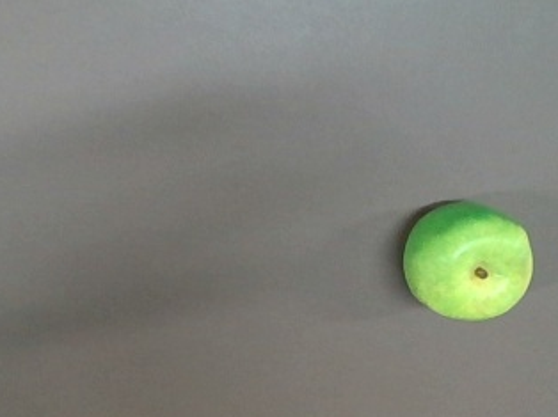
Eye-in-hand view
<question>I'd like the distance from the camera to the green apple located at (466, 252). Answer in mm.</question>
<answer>Roughly 445 mm from the viewpoint.</answer>
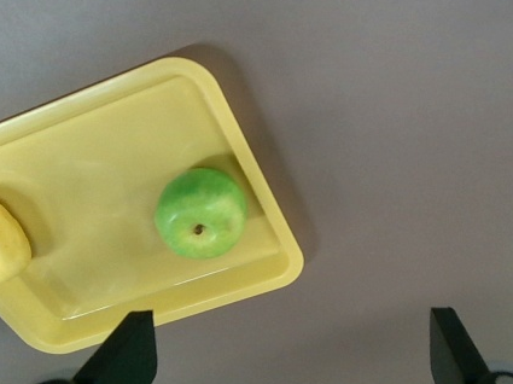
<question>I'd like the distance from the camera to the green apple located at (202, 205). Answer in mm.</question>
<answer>Roughly 396 mm from the viewpoint.</answer>
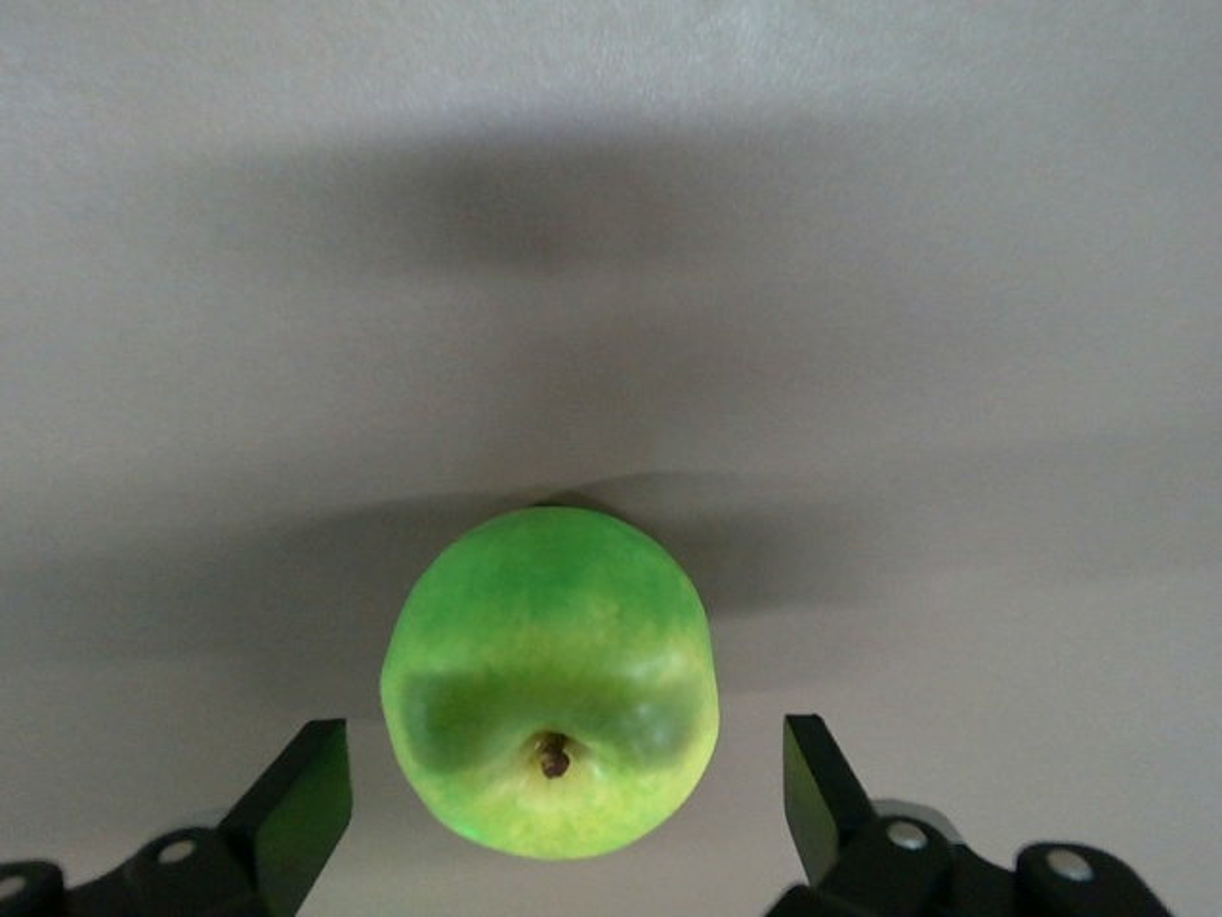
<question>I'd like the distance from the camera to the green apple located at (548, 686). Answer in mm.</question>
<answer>Roughly 154 mm from the viewpoint.</answer>
